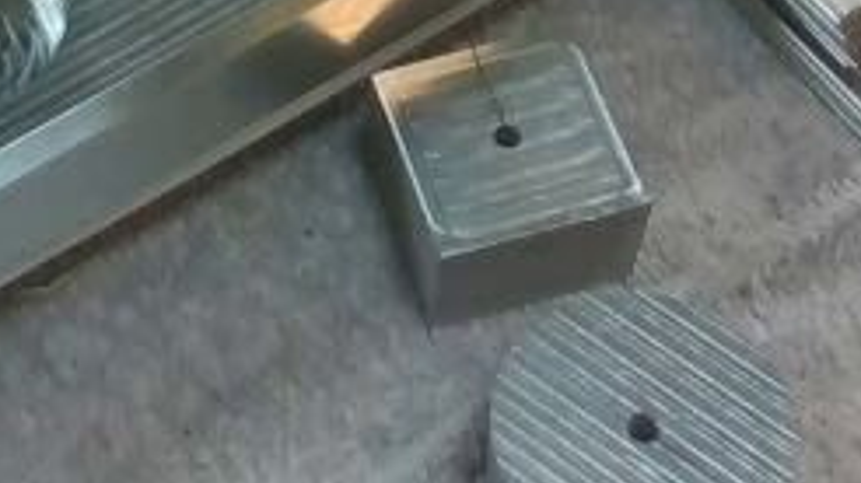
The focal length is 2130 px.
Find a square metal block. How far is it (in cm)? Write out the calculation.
Position in the image: (519, 194)
Edge pixels: (392, 202), (620, 147)
Size in the image = √((620 − 392)² + (202 − 147)²) = 235 px
Actual size ≈ 4.1 cm
Distance = focal length × actual size / size in the image = 2130 × 4.1 / 235 = 37.2 cm
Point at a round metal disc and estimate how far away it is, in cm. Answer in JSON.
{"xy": [642, 428], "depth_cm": 35.1}
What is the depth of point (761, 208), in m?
0.40
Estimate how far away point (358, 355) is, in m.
0.39
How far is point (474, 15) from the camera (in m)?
0.43
